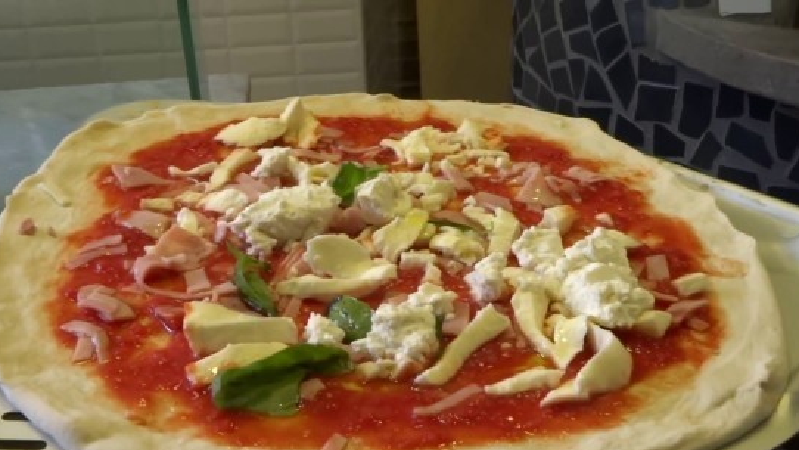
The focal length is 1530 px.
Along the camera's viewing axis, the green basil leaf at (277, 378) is 0.583m out.
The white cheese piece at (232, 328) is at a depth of 0.599m.
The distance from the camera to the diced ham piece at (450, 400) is 0.581m.
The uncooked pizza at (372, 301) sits 0.643m from the camera.
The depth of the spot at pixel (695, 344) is 0.619m.
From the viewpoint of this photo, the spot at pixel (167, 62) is 0.793m away.
